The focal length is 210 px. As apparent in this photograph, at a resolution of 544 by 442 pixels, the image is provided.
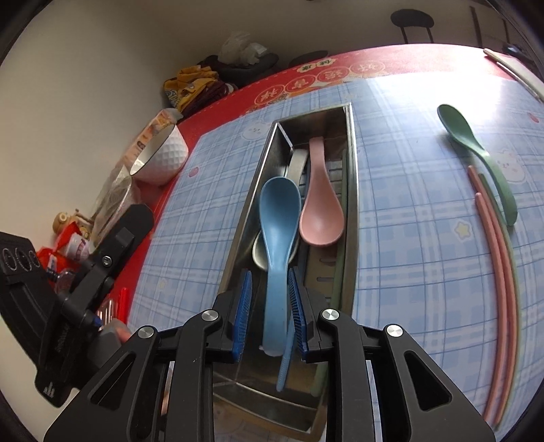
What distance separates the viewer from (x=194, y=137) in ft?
1.521

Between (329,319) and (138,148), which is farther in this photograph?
(138,148)

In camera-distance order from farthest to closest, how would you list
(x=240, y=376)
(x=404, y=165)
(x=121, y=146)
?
(x=121, y=146)
(x=404, y=165)
(x=240, y=376)

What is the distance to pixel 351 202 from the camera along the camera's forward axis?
13.0cm

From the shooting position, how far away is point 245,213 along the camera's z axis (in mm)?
173

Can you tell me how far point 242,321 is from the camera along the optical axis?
8.2 cm

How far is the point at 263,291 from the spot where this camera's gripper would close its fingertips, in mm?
48

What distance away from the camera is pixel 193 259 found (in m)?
0.241

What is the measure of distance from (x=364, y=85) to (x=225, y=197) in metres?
0.278

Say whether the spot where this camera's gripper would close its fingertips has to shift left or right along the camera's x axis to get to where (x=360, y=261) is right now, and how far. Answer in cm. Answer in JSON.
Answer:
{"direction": "right", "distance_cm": 6.8}

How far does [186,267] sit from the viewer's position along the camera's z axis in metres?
0.241

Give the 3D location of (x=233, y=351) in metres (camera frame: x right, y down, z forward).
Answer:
(-0.012, 0.044, 0.064)

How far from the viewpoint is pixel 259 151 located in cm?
28.4

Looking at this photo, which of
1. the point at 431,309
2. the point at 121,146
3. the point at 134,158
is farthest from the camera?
the point at 121,146

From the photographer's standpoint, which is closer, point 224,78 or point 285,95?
point 285,95

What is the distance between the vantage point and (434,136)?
156 millimetres

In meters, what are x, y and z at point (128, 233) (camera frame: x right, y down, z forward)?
(-0.074, 0.004, 0.093)

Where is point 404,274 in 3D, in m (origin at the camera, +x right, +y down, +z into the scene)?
(0.097, 0.035, 0.124)

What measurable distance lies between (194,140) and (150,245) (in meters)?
0.276

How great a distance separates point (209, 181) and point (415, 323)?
0.311 meters

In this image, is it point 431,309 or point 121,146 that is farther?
point 121,146

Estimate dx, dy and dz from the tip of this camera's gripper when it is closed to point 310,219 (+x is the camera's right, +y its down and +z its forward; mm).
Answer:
(33, -42, 39)

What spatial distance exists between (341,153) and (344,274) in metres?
0.147

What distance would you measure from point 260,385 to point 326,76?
1.555 feet

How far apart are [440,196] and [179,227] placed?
32.1 centimetres

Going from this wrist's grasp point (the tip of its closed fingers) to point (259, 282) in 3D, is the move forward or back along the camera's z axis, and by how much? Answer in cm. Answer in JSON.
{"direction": "forward", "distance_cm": 4.9}

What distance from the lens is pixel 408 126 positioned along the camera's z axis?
0.588 ft
